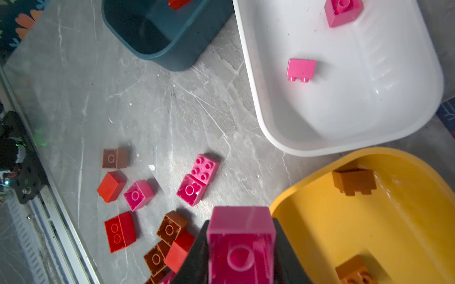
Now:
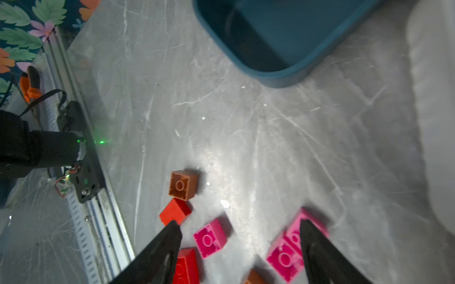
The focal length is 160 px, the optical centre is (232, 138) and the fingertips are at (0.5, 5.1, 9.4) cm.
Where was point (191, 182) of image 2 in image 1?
[121, 154]
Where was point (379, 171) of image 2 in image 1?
[246, 116]
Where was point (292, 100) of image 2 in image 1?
[191, 79]
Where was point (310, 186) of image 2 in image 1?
[208, 137]
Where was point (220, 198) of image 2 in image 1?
[148, 163]
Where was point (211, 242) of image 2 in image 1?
[138, 196]
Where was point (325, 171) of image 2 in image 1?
[216, 124]
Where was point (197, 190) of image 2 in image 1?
[129, 162]
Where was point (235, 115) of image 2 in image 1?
[154, 97]
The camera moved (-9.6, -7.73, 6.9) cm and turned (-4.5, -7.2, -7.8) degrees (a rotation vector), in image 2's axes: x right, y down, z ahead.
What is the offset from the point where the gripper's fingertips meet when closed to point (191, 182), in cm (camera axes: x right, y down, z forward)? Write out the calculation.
Match in image 1: (121, 154)
Lens distortion: small
With the camera's turn undone = (121, 154) rotated by (4.5, 7.2, 7.8) degrees = (148, 128)
Shift in y = 128 − 182 = -54 px
Pixels from centre = 128 − 138 = -10 px
Depth = (focal length × move down − pixels from centre × move ahead) / shift = (160 × (-7.73) − (-10) × 6.9) / (-54) = (-1236.8 − (-69)) / (-54) = -1167.8 / (-54) = 21.6 cm
Right of the camera ≈ -5.6 cm
Down from the camera ≈ 5.6 cm
Offset = (right, down, depth) − fingertips = (-5.6, 5.6, 21.6) − (0.5, 5.1, 9.4) = (-6.1, 0.5, 12.2) cm
Would closing now pinch that exact spot? no
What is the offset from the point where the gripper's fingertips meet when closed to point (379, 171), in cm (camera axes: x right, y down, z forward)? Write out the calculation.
Match in image 1: (246, 116)
Lens distortion: small
With the camera's turn undone = (246, 116) rotated by (4.5, 7.2, 7.8) degrees = (271, 106)
Shift in x = 271 − 379 = -108 px
Pixels from centre = 271 − 232 = 39 px
Depth = (focal length × move right − pixels from centre × move ahead) / shift = (160 × (-9.6) − 39 × 6.9) / (-108) = (-1536 − 269.1) / (-108) = -1805.1 / (-108) = 16.7 cm
Right of the camera ≈ 15.3 cm
Down from the camera ≈ 3.3 cm
Offset = (right, down, depth) − fingertips = (15.3, 3.3, 16.7) − (0.5, 5.1, 9.4) = (14.8, -1.8, 7.3) cm
Would closing now pinch that exact spot? no
